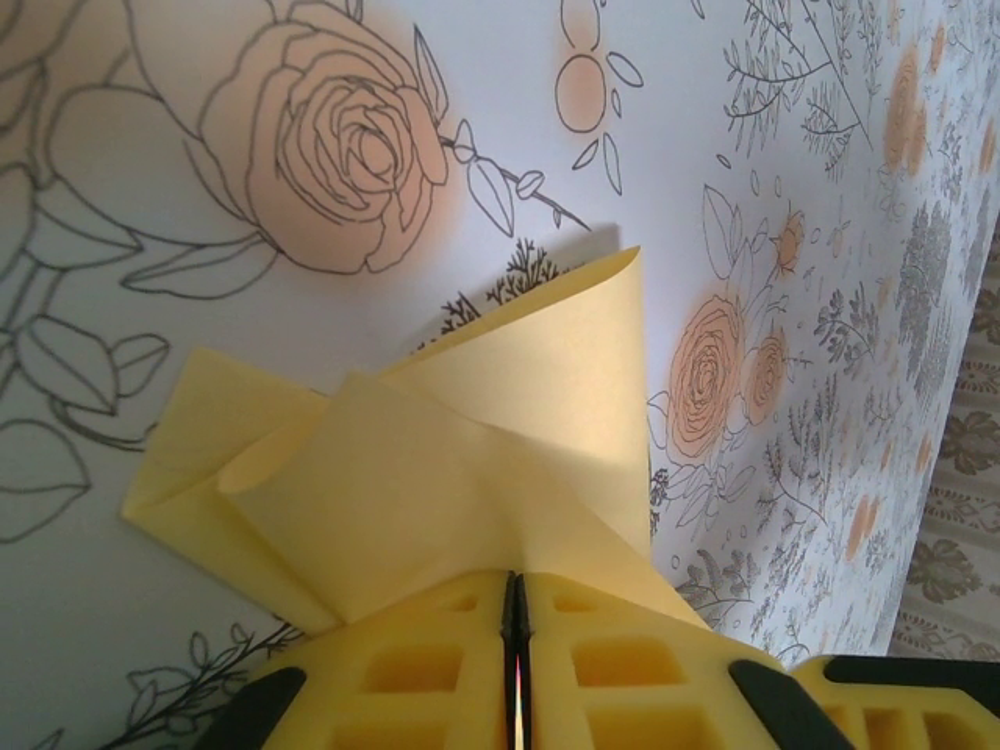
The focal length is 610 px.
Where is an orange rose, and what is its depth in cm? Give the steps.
Pixel: (710, 352)
Edges: (695, 456), (714, 296)
Apparent span = √((714 - 695)² + (456 - 296)²) = 161 px
True span ≈ 3.9 cm
Depth = focal length · true span / apparent span = 610 · 3.9 / 161 = 14.8 cm
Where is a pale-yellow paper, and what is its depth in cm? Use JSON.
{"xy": [491, 453], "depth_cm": 8.4}
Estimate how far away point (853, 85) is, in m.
0.186
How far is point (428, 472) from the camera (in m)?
0.077
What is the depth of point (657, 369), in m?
0.125
